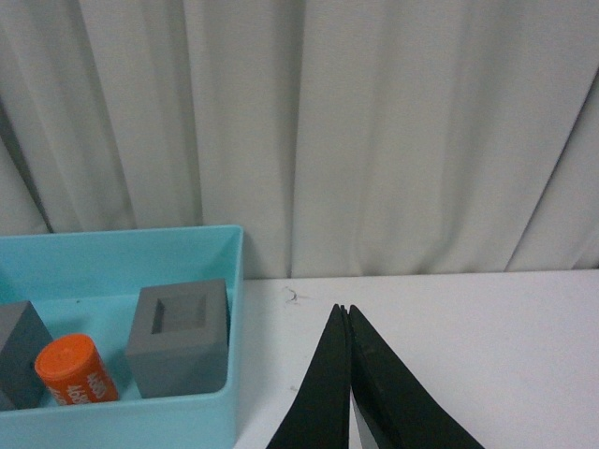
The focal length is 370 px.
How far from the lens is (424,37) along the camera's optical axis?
362mm

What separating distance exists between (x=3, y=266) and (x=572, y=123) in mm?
693

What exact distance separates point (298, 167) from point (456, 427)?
376mm

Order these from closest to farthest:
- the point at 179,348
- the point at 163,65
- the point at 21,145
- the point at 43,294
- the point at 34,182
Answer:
the point at 179,348 < the point at 163,65 < the point at 21,145 < the point at 34,182 < the point at 43,294

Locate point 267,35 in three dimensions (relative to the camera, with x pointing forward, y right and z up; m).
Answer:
(0.351, -0.031, 0.184)

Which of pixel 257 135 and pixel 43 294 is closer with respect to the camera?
pixel 257 135

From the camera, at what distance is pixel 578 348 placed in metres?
0.44

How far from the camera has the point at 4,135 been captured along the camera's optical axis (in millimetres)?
418

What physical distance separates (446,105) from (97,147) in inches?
15.37

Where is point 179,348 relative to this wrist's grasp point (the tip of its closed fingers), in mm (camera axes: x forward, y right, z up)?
(233, -116, -85)

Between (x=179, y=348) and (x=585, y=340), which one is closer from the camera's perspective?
(x=179, y=348)

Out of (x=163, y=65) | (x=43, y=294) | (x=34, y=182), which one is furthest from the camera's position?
(x=43, y=294)

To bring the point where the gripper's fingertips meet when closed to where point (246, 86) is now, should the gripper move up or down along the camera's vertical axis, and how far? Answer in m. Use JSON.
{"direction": "up", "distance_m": 0.166}

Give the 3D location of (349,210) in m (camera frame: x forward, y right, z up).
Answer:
(0.467, 0.062, 0.024)

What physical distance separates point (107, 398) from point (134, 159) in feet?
0.82

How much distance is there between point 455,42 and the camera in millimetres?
368

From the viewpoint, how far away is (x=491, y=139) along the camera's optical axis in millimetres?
421

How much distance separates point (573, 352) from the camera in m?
0.44

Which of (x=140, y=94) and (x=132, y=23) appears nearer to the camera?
(x=132, y=23)

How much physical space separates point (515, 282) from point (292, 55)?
1.450 ft

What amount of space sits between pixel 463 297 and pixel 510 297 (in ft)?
0.22

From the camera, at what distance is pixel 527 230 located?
51.0 centimetres

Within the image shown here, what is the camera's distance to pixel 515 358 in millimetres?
430

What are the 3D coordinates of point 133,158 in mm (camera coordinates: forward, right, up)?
(417, -187, 79)

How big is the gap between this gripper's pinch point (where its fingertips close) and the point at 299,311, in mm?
397

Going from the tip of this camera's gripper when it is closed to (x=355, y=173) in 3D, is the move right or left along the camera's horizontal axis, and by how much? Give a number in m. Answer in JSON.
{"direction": "right", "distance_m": 0.056}

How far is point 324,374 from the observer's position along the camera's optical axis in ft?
0.24
